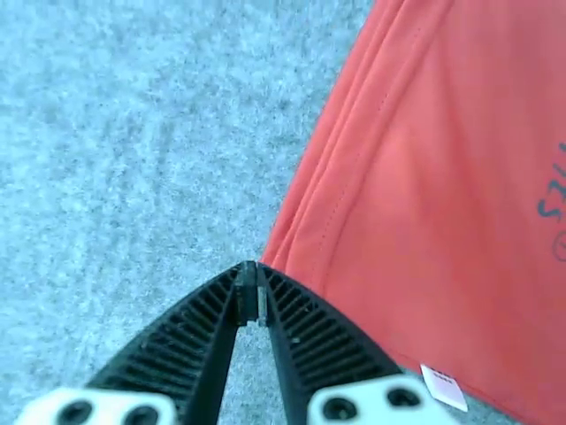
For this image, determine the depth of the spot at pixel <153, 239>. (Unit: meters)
Roughly 0.157 meters.

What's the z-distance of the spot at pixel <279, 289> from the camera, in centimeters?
Roughly 11.3 centimeters.

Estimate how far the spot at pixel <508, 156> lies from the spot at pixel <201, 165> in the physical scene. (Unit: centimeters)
Roughly 11.1 centimeters.

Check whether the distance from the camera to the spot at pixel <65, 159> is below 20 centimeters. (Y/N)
Y.

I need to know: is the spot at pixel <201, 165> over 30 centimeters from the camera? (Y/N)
N.

